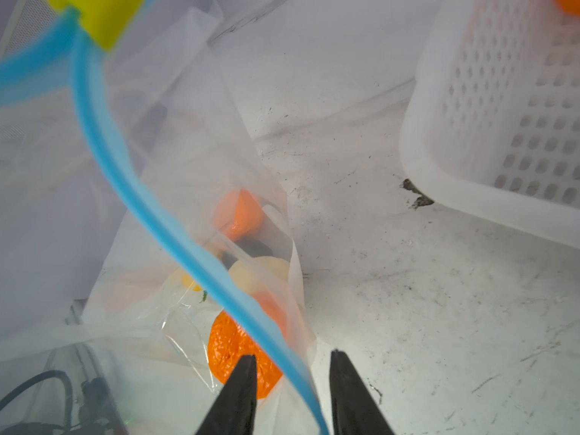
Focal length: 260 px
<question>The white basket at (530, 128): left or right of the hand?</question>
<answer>right</answer>
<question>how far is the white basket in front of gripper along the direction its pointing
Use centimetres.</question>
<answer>13.6</answer>
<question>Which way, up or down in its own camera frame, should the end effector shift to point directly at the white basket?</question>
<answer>up</answer>
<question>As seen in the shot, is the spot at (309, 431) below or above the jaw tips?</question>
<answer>below</answer>
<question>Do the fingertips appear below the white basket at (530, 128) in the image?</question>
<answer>yes</answer>
